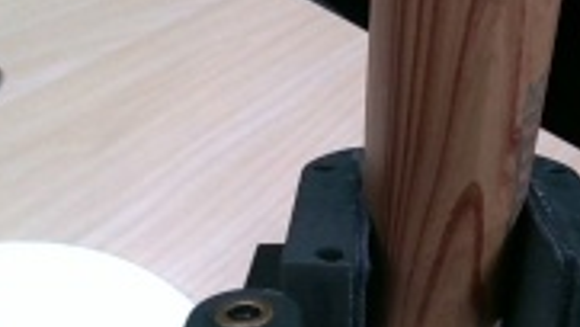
Looking at this photo, is the spot at (318, 322) or the spot at (216, 110) farther from where the picture was taken?
=> The spot at (216, 110)
Calculate the distance from the spot at (414, 14) to the wooden handle at (463, 113).
=> Approximately 1.3 centimetres
How far into the scene is the wooden handle at (463, 113), counting from the camera?
=> Approximately 8.1 centimetres
What's the camera-distance offset of the spot at (229, 254) beyond the spot at (430, 168)?
=> Approximately 29.6 centimetres
How far from the camera would you say the spot at (414, 14) is?
=> Approximately 7.9 centimetres
the depth at the spot at (193, 242)?
=> Approximately 38.4 centimetres
